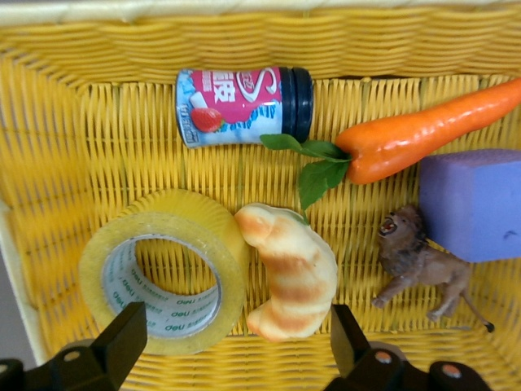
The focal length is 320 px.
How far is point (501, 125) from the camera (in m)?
0.234
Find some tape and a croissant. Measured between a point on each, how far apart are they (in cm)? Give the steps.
Tape: at (185, 325), depth ≈ 22.9 cm
Croissant: at (299, 261), depth ≈ 21.7 cm
Offset in the image plane ≈ 9.6 cm
Depth offset = 22.9 − 21.7 = 1.2 cm
Straight-line distance = √(offset in the image plane² + depth offset²) = √(9.6² + 1.2²) = 9.7 cm
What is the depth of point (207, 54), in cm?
19.1
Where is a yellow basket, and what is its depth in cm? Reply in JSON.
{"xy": [91, 142], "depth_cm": 23.1}
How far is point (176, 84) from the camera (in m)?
0.182
